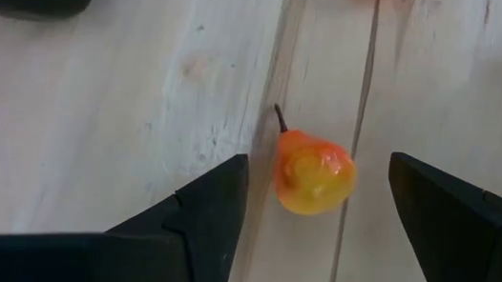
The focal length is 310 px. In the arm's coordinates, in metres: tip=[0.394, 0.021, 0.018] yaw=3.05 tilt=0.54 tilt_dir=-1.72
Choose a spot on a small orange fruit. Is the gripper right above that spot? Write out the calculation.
Small orange fruit: at (313, 173)
Where the gripper would land: (326, 170)
Gap right in the picture: about -0.005 m
Gap up in the picture: about -0.001 m
Picture right, in the arm's axes = (cos(yaw), sin(yaw)) = (cos(3.05), sin(3.05)) = (-0.996, 0.091)
Picture up, in the arm's axes = (-sin(yaw), cos(yaw)) = (-0.091, -0.996)
Move = gap right * picture right + gap up * picture up = -0.005 * (-0.996, 0.091) + (-0.001) * (-0.091, -0.996) = (0.005, 0.001) m
Goal = tip + move = (0.394, 0.021) + (0.005, 0.001) = (0.399, 0.022) m
Distance to move = sqrt(0.005^2 + 0.001^2) = 0.005 m
Lined up (within 0.02 m)? 0.005 < 0.02, so yes
